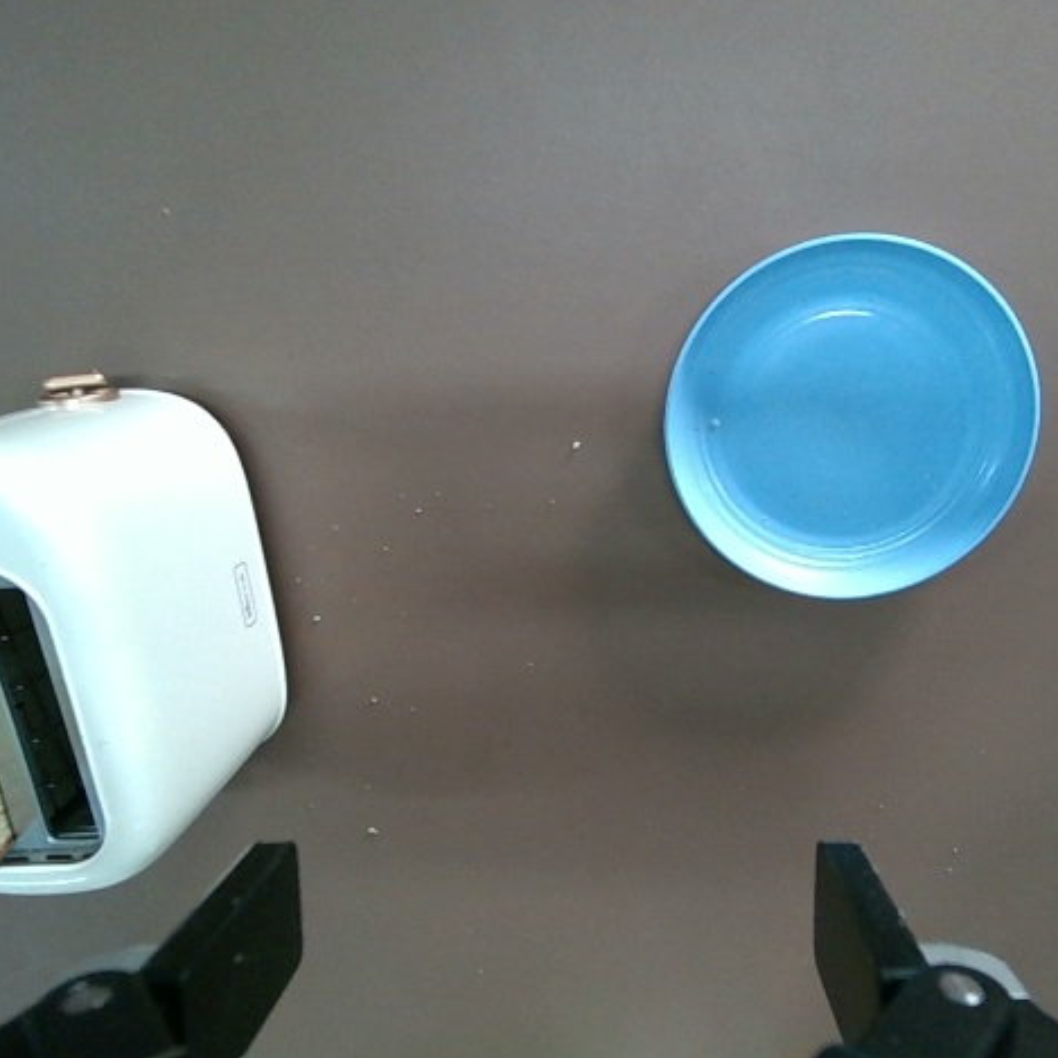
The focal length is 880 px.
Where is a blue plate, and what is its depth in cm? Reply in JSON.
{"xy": [851, 416], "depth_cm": 48.4}
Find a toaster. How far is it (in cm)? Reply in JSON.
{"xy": [75, 531], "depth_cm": 37.1}
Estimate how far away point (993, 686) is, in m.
0.54
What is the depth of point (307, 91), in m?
0.46
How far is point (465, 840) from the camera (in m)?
0.59
